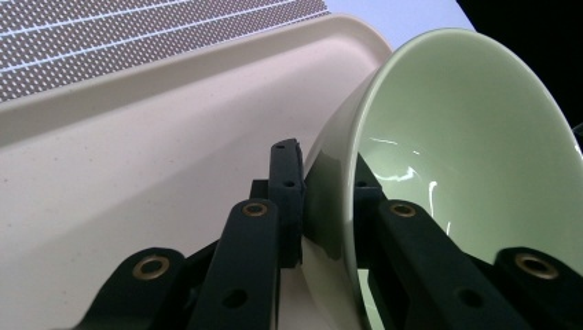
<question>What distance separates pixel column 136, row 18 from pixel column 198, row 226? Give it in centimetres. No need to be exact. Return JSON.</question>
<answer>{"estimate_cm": 9}</answer>
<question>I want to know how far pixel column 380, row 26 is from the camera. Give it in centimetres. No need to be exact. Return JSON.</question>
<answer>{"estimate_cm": 21}</answer>
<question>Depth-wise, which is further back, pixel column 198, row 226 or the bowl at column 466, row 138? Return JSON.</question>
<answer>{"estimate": "bowl at column 466, row 138"}</answer>
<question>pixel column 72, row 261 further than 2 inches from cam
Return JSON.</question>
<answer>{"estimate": true}</answer>
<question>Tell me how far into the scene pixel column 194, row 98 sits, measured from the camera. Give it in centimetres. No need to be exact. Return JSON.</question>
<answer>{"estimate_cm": 13}</answer>
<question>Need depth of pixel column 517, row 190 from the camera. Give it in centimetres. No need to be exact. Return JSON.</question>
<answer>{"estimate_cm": 12}</answer>
